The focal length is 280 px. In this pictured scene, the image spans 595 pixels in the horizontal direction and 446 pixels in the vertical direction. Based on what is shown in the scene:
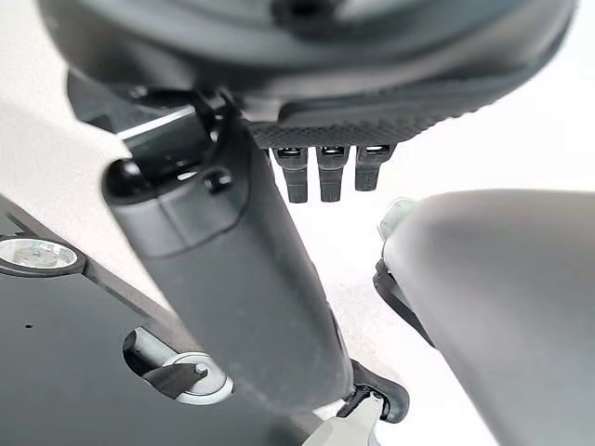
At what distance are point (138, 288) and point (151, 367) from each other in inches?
8.19

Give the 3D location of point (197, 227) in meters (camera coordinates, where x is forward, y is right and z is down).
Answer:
(0.054, -0.019, -0.001)

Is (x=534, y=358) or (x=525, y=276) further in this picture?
(x=525, y=276)

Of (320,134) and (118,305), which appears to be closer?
(320,134)

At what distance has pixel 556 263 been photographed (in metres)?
0.13

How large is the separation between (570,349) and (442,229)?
10.7 cm

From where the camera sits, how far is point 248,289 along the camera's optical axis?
6.3cm

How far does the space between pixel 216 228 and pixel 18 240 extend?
90.8 cm

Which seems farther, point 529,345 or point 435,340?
point 435,340

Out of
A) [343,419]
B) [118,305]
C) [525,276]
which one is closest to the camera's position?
[525,276]

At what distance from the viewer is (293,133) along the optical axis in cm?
7.5

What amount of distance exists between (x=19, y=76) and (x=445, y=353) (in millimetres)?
1145

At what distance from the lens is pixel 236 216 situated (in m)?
0.06

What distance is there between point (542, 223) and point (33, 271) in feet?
2.73

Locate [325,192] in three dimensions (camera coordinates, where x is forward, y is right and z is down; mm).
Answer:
(183, 19, -25)

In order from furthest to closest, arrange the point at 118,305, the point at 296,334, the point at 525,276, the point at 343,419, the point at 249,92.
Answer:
the point at 118,305, the point at 343,419, the point at 525,276, the point at 296,334, the point at 249,92

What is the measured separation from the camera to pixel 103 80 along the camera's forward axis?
1.89 inches

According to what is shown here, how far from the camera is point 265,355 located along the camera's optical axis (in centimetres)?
7.2

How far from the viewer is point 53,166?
2.352 feet

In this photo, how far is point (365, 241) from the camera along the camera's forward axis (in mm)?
505

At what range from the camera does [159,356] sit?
524 millimetres

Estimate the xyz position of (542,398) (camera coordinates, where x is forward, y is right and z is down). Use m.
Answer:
(0.079, 0.071, 0.049)

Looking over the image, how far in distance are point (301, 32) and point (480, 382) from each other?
12.8 cm
